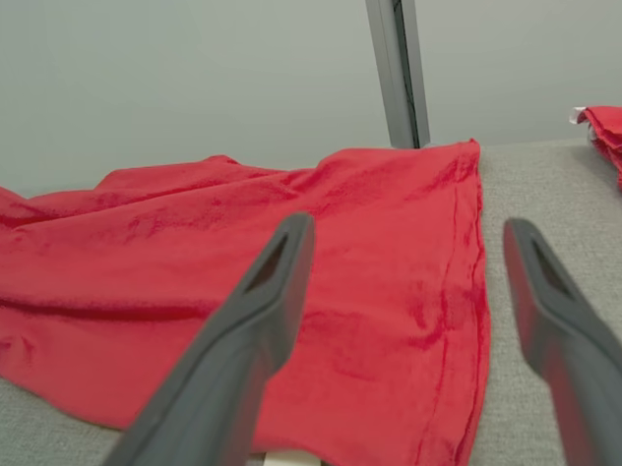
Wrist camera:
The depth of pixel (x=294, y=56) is 70 cm.
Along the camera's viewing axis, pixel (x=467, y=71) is 63 cm out.
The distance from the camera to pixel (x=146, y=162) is 88 cm.
